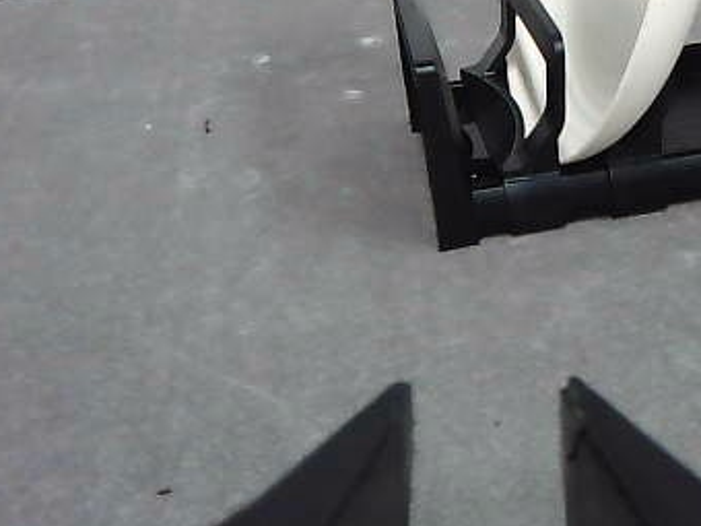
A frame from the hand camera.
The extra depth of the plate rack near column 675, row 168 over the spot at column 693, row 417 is 79 mm.
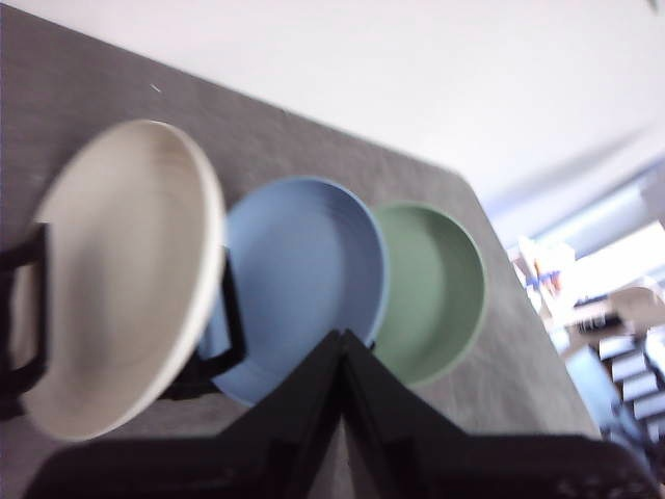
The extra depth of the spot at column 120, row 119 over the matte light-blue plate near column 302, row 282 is 86 mm.
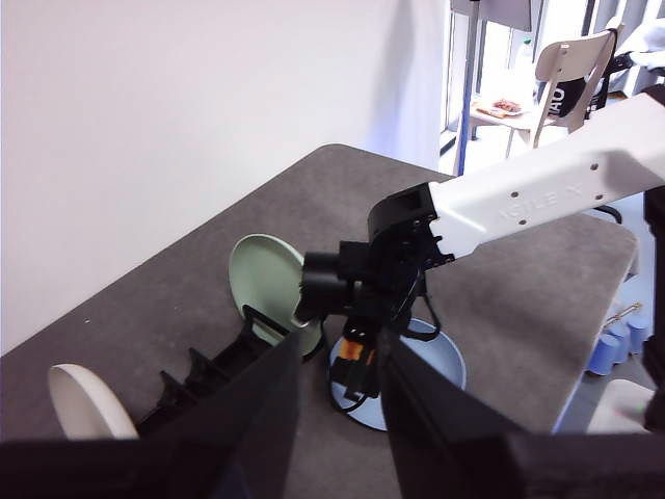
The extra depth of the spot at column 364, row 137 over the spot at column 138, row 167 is 575 mm.
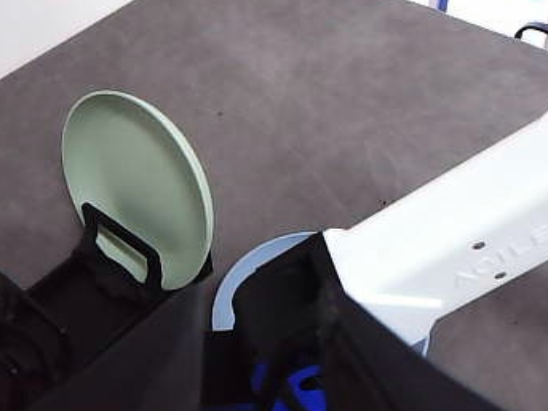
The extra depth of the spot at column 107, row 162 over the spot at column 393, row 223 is 322 mm.
